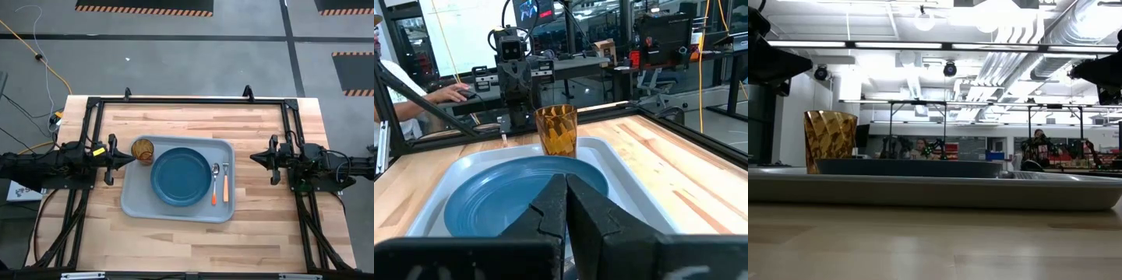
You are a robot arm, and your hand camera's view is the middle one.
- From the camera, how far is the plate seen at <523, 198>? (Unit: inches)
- Approximately 16.1 in
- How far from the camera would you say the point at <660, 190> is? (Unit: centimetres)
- Approximately 41.1 cm
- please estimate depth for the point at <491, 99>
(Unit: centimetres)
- Approximately 102.2 cm
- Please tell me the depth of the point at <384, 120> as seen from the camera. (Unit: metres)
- Approximately 0.649 m
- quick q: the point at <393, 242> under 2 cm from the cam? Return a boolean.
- False
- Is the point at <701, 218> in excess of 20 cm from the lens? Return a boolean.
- True
